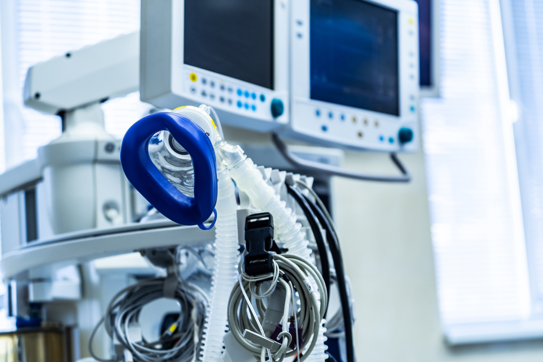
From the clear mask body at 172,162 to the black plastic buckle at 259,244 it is 13 cm.
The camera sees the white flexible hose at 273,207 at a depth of 82 cm.
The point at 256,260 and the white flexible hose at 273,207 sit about 8 cm from each other.
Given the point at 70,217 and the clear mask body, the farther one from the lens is the point at 70,217.
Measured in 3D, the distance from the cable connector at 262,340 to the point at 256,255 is 9 cm.
